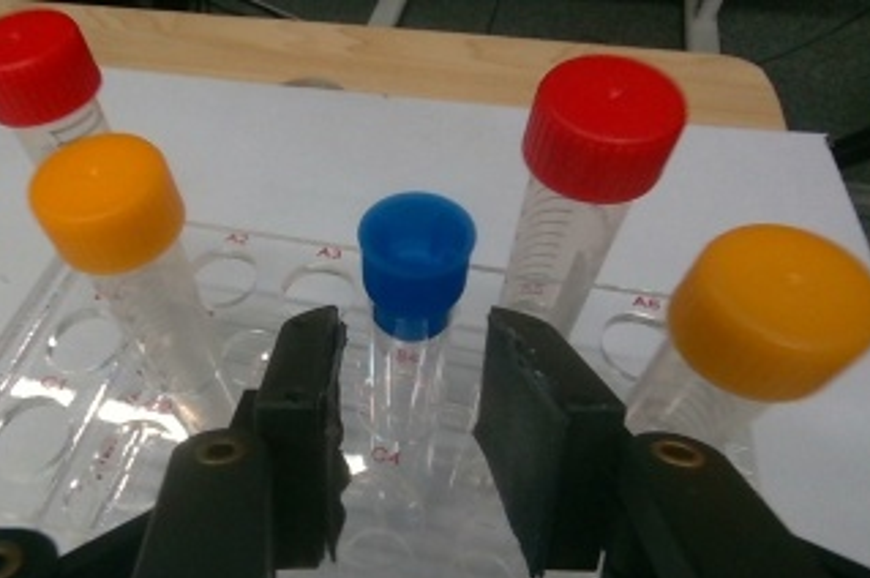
Input: which direction does the blue cap at (415, 227) need to be dragged to reach the orange-capped tube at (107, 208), right or left?
Output: left
Input: Does the blue cap at (415, 227) span less than 30 mm in width?
Output: Yep
